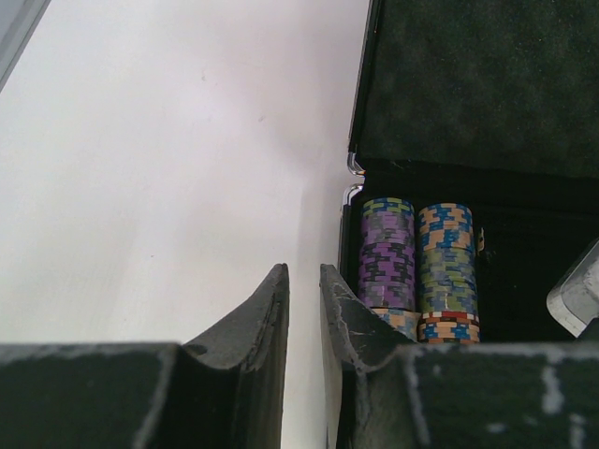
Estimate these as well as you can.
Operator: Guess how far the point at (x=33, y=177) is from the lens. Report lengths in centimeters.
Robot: approximately 33.8 centimeters
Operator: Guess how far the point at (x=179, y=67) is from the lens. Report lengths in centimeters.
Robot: approximately 38.6 centimeters
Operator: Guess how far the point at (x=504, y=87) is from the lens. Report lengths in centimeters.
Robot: approximately 26.7 centimeters
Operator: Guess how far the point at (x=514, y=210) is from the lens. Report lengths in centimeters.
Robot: approximately 29.9 centimeters
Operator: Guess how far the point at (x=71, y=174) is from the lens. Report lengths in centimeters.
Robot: approximately 34.0 centimeters
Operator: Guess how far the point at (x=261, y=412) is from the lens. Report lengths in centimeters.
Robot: approximately 6.2 centimeters
